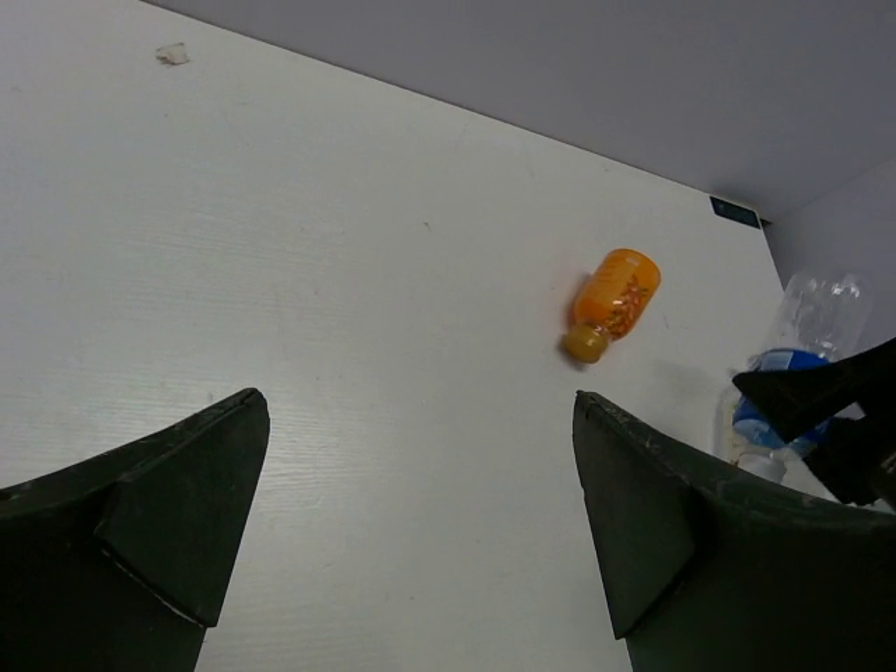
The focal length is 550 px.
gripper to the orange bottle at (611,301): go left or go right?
right
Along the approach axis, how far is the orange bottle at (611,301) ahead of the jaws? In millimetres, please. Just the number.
286
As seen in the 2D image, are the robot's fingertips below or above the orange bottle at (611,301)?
below
